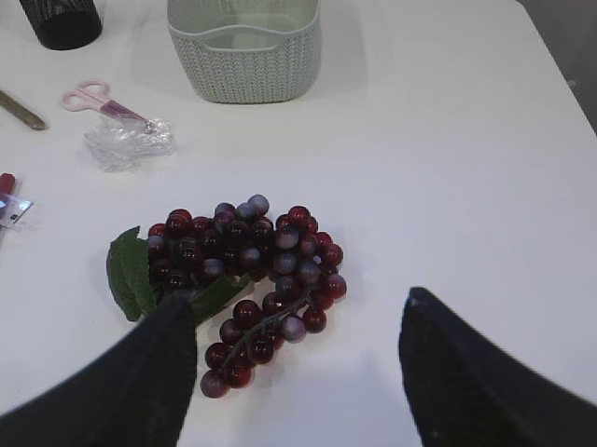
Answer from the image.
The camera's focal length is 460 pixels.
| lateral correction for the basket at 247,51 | Left |
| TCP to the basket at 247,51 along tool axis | 36.3 centimeters |
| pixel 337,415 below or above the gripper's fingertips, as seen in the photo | Below |
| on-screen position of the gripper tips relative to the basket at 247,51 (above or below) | Below |
